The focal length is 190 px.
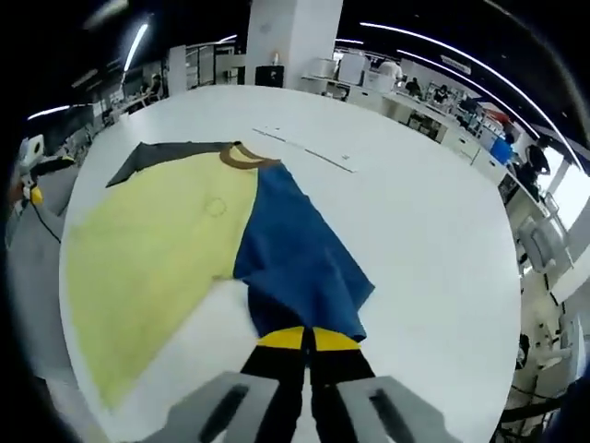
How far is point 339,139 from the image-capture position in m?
0.433

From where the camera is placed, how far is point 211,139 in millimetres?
387

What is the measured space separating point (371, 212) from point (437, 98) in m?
5.730

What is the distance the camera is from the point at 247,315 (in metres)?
0.165

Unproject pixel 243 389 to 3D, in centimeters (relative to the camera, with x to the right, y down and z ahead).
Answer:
(-2.2, 5.5, 5.1)

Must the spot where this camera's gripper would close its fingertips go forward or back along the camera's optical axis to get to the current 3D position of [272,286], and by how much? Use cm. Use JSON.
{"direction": "forward", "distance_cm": 4.0}

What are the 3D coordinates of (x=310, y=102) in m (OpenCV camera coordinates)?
(0.027, -0.574, 0.689)

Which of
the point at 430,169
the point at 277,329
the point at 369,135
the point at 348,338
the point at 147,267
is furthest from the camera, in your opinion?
the point at 369,135

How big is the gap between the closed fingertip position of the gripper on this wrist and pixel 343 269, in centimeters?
8.3

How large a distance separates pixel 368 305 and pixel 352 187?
0.641 feet

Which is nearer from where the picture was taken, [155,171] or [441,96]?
[155,171]

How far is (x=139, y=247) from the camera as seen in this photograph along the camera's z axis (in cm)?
18.7

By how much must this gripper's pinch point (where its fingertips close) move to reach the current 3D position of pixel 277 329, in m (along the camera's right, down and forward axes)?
(-0.033, 0.021, 0.021)

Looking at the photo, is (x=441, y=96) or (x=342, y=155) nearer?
(x=342, y=155)

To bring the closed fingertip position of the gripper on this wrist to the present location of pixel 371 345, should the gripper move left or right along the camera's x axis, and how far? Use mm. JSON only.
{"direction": "right", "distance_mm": 52}

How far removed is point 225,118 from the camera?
498 millimetres

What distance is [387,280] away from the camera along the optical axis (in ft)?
0.669

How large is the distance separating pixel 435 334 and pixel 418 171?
0.378 metres

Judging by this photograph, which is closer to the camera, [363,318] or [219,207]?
[363,318]

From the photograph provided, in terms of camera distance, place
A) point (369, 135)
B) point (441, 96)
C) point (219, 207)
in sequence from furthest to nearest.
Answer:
point (441, 96) > point (369, 135) > point (219, 207)

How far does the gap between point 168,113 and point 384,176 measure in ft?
3.239

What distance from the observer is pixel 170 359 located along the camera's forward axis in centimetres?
12.3

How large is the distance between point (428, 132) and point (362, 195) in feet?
14.901

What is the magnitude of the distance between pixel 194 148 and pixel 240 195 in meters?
0.231

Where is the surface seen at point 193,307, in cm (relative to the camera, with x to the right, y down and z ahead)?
(-10.8, 6.9, 15.9)

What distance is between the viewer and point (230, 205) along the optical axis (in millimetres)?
241

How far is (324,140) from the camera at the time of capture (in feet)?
1.366
